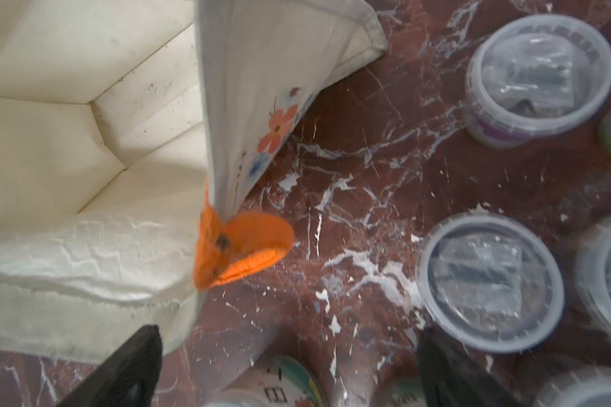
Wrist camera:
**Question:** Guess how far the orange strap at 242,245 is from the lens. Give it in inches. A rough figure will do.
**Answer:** 5 in

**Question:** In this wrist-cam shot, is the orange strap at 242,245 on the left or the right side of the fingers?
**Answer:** Left

